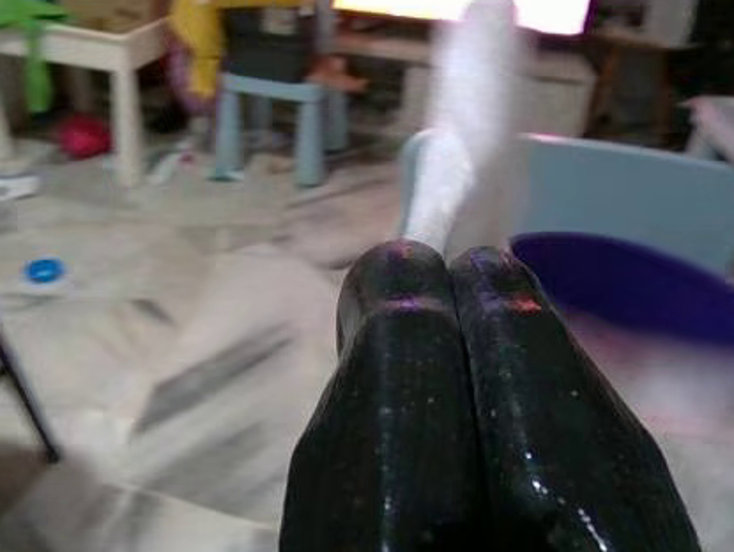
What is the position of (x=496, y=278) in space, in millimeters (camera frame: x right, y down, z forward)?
(15, 0, 83)

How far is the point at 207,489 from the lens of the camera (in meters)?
1.118

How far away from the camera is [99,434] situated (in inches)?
46.74

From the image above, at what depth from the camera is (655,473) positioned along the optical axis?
0.063m

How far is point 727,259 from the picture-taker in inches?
31.11

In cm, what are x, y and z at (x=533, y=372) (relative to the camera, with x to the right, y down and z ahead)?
(1.5, 0.9, 6.6)

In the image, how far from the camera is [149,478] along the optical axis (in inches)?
44.30

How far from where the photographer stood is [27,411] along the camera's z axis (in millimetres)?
1079

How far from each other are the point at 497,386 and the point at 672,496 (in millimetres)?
18

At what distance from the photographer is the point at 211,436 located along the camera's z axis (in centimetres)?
120.4

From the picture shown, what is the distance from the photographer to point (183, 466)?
1.151 m
